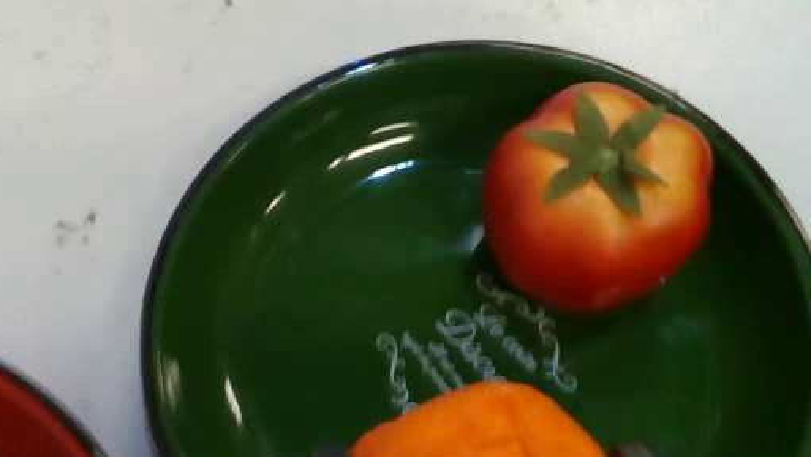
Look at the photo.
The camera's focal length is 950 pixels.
Toward the tomato at pixel column 598, row 182, the green plate at pixel column 328, row 290 must move in the image in this vertical direction: up.
With respect to the green plate at pixel column 328, row 290, the tomato at pixel column 598, row 182 is positioned to the right in the frame.
